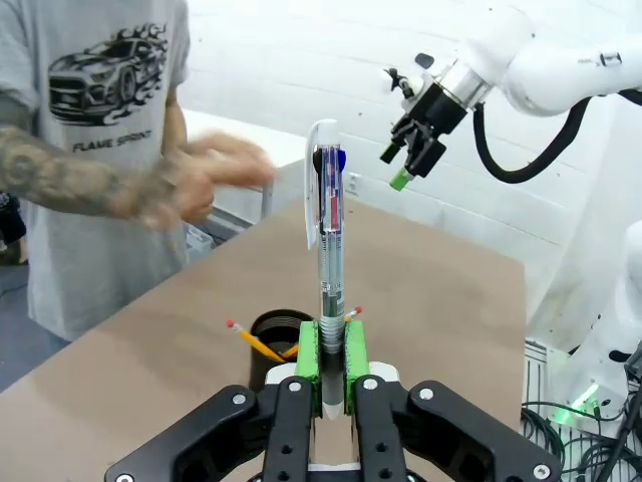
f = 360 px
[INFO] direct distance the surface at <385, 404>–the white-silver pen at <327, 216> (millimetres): 61
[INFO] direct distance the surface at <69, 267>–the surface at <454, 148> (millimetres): 1646
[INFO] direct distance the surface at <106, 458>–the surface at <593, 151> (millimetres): 1937
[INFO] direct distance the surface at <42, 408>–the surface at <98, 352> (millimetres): 118
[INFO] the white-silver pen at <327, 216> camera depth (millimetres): 119
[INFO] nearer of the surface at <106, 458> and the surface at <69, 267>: surface at <106, 458>
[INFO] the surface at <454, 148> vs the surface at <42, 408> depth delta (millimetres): 1324
